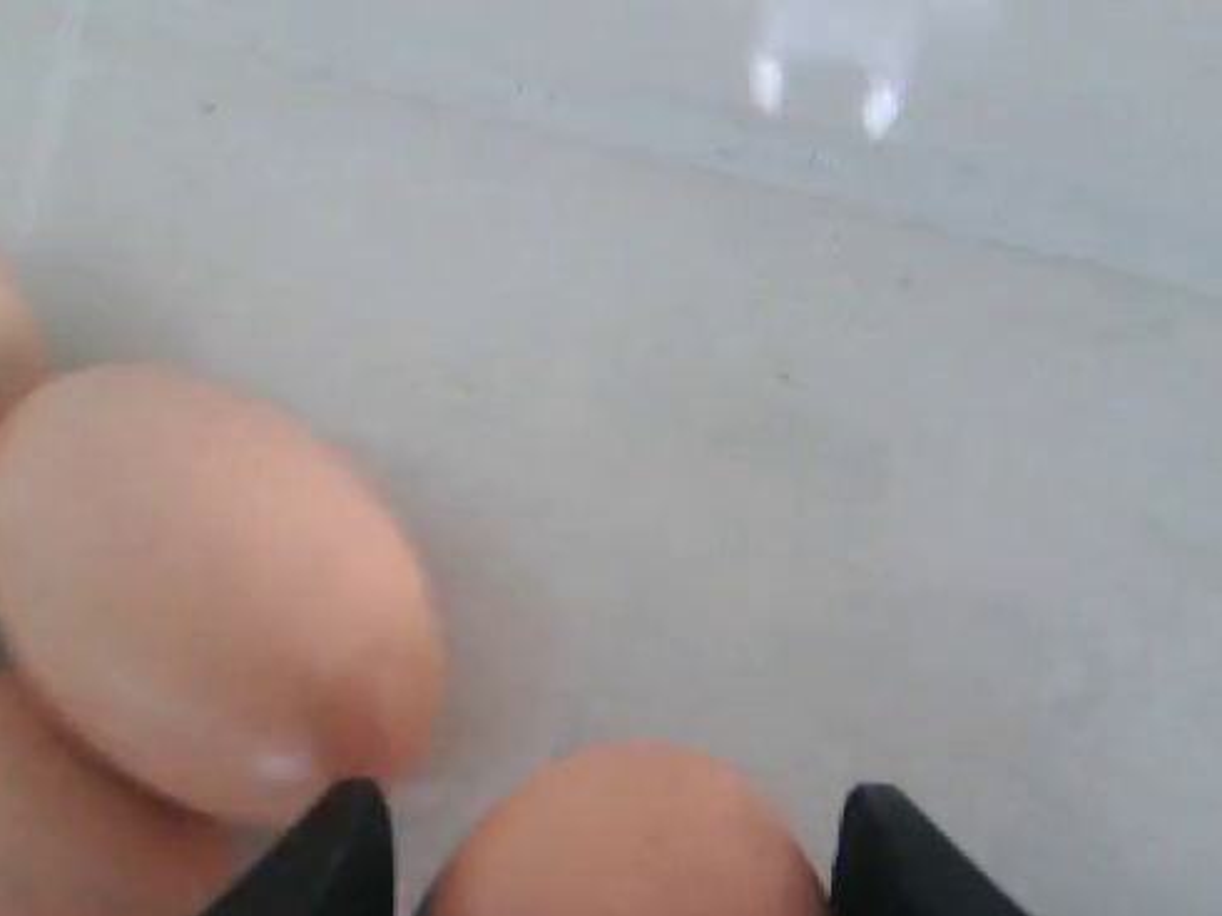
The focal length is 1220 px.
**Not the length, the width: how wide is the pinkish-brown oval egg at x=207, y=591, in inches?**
roughly 1.6 in

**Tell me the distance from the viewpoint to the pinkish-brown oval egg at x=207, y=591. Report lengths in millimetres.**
128 mm from the camera.

